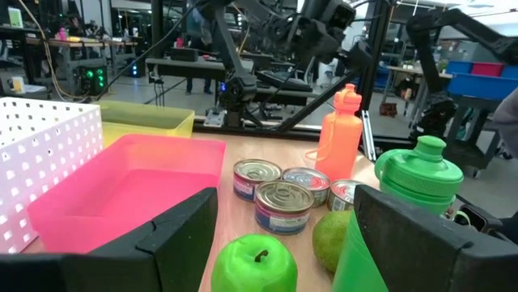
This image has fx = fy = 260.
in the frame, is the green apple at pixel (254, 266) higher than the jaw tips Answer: No.
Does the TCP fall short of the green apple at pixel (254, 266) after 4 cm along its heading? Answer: Yes.
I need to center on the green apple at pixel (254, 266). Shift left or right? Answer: left
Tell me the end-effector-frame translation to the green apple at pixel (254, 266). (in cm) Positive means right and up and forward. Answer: -1.6, -11.1, 7.5
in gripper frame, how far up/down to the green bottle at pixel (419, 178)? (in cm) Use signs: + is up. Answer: -2.1
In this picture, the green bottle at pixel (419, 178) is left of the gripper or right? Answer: right
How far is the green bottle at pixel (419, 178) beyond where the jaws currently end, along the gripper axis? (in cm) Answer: 5.8
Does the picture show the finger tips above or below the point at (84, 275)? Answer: Above.
